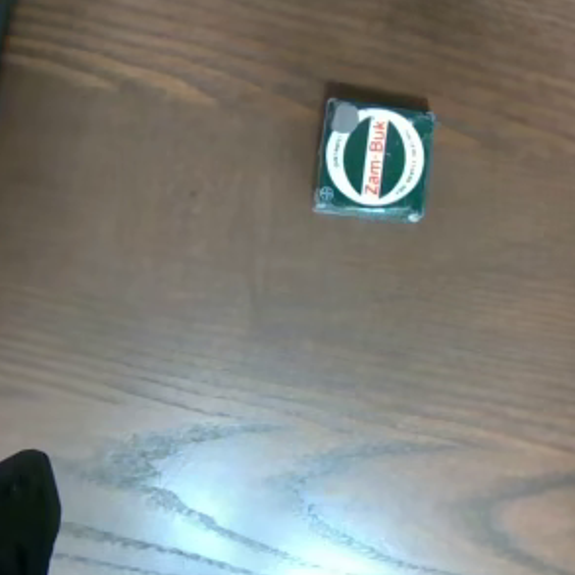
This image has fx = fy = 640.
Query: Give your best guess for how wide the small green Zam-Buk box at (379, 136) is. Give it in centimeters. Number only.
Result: 6.1
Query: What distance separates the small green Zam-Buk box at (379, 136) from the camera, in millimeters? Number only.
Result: 363
